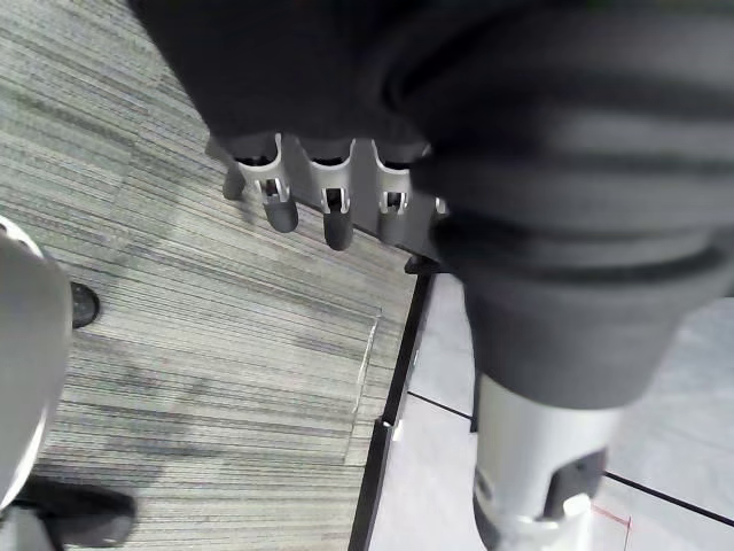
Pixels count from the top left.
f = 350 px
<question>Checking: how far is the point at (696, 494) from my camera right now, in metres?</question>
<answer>~0.331 m</answer>
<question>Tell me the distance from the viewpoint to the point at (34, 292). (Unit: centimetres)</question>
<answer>~12.3 cm</answer>
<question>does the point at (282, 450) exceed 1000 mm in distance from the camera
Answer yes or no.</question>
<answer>no</answer>
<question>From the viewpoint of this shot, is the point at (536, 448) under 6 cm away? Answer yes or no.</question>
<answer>no</answer>
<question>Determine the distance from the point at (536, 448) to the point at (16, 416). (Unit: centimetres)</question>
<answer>~16.4 cm</answer>
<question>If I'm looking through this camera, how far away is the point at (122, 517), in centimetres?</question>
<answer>~50.0 cm</answer>
